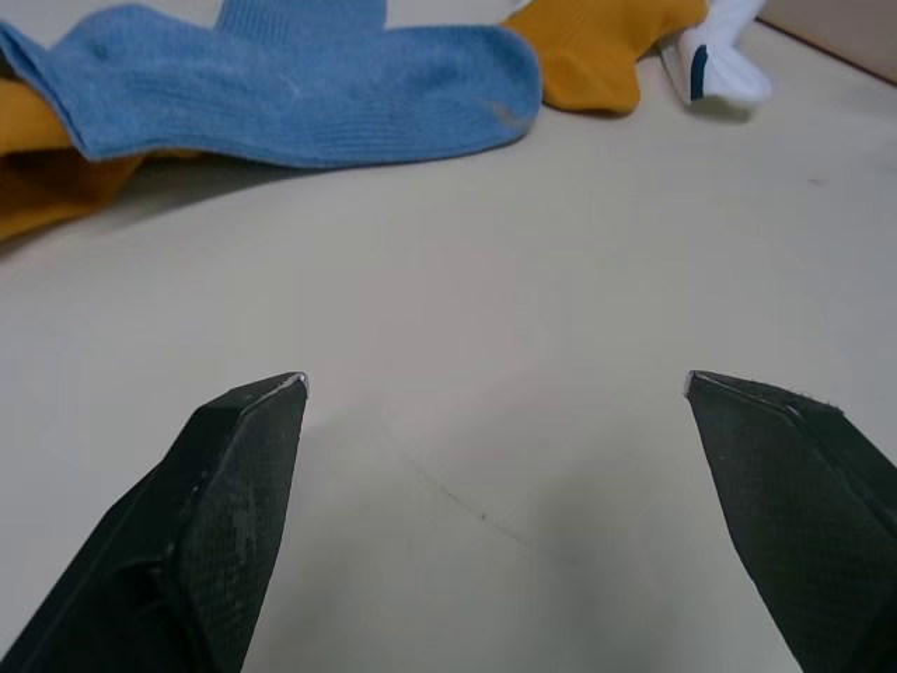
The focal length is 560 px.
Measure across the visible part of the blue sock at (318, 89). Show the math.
True size ≈ 19.4 cm
Opposite edges: (24, 80), (540, 97)
Size in the image = √((540 - 24)² + (97 - 80)²) = 516 px
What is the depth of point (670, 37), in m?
0.335
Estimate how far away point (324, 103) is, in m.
0.213
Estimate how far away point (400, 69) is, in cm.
23.6
